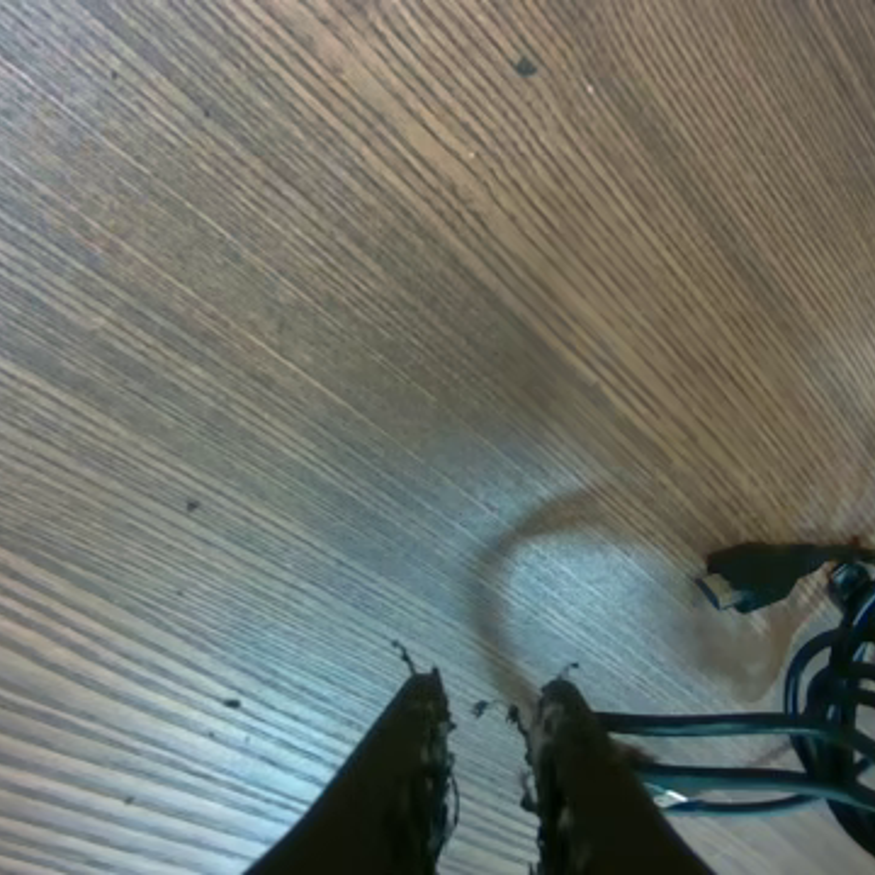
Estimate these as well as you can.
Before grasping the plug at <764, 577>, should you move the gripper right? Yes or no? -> Yes
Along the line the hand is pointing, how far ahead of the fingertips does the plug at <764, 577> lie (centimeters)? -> Around 16.2 centimeters
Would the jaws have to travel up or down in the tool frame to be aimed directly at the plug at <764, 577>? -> Down
